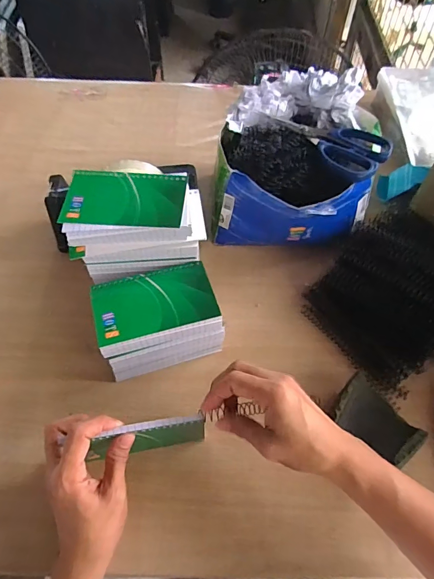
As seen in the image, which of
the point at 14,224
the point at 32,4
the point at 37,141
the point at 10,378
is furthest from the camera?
the point at 32,4

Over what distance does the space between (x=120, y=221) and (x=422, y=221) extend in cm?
44.8

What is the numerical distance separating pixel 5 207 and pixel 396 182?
614mm

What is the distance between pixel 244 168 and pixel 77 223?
8.39 inches

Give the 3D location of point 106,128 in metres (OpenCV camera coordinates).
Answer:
(-0.215, -0.313, 0.758)

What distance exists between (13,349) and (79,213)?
0.650ft

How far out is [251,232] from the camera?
53.6 centimetres

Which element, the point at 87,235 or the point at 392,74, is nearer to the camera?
the point at 87,235

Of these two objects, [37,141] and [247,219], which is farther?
[37,141]

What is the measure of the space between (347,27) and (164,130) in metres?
1.542

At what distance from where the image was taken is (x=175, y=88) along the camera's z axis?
0.829 m

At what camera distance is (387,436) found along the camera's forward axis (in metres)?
0.403

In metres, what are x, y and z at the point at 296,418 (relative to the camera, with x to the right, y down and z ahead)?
(0.065, 0.104, 0.317)

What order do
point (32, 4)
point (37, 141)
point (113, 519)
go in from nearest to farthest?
1. point (113, 519)
2. point (37, 141)
3. point (32, 4)

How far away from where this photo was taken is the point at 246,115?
0.534 m

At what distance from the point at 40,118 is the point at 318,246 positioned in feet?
2.043

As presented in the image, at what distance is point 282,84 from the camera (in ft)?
1.820

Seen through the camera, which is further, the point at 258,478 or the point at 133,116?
the point at 133,116

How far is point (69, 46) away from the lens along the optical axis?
211.4 centimetres

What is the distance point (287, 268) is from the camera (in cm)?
54.7

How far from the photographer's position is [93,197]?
1.404 feet

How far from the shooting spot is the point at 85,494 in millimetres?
321

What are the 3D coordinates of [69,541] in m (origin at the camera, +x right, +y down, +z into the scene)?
(-0.120, 0.204, 0.316)
